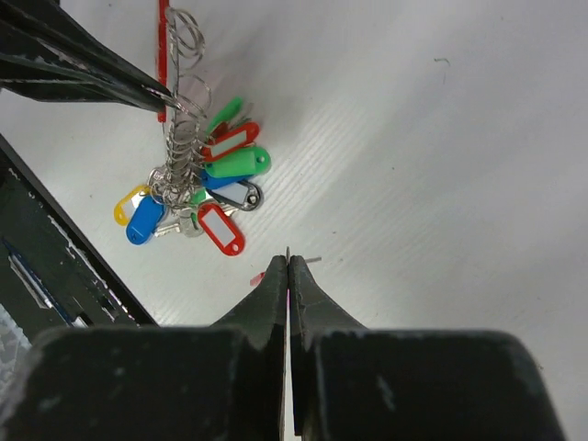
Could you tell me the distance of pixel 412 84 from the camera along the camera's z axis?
242 mm

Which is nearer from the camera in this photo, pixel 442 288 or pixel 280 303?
pixel 280 303

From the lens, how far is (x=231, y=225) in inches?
11.24

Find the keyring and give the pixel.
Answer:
(197, 184)

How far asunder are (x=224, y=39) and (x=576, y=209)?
10.79 inches

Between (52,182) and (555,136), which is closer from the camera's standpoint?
(555,136)

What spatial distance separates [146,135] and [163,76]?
0.051m

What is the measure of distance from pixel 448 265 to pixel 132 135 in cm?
27.7

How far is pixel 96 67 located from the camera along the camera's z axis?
0.170m

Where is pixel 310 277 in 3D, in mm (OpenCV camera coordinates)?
(5, 18, 117)

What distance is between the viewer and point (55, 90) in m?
0.194

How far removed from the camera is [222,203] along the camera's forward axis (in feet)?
0.940

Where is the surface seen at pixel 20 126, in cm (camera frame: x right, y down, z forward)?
(-27.1, -9.5, 35.2)

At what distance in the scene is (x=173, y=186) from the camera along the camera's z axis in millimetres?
293

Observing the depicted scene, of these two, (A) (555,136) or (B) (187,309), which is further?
(B) (187,309)

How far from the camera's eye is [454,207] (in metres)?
0.239

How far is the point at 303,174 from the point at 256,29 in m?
0.117

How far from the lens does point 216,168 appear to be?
0.894ft
